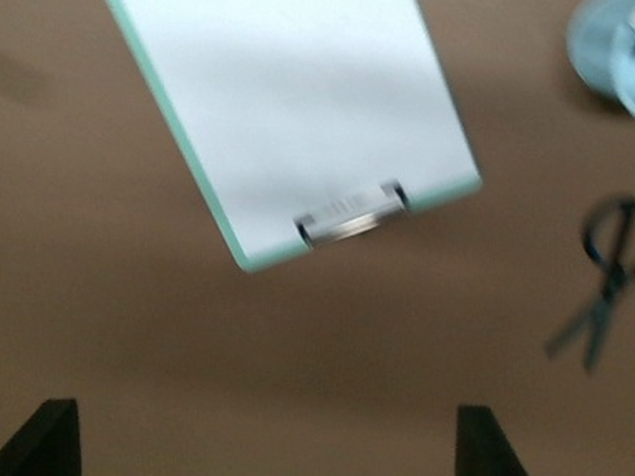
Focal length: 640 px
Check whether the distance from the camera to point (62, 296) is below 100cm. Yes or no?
Yes.
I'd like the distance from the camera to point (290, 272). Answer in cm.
Depth: 57.4cm.
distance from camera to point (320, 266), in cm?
57.0cm.
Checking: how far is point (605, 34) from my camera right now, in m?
Roughly 0.420m.
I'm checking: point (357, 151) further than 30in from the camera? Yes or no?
No.
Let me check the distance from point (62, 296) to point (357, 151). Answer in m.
It comes to 0.305m.
